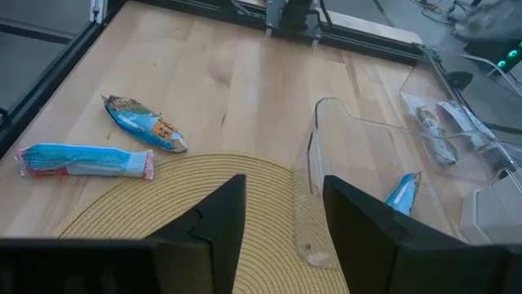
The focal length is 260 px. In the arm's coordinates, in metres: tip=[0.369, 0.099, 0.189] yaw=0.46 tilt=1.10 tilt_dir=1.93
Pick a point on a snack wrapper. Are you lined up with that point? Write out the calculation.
Snack wrapper: pixel (134, 118)
Spot straight below the gripper: below the picture
Error right in the picture ≈ -0.142 m
Error up in the picture ≈ 0.190 m
Picture right, in the arm's axes = (cos(yaw), sin(yaw)) = (cos(0.46), sin(0.46)) = (0.896, 0.444)
Picture up, in the arm's axes = (-sin(yaw), cos(yaw)) = (-0.444, 0.896)
Move = error right * picture right + error up * picture up = -0.142 * (0.896, 0.444) + 0.190 * (-0.444, 0.896) = (-0.212, 0.107) m
Target = tip + move = (0.369, 0.099) + (-0.212, 0.107) = (0.157, 0.206) m
Distance to move = sqrt((-0.212)^2 + 0.107^2) = 0.237 m
Lined up (within 0.02 m)? 0.237 >= 0.02, so no
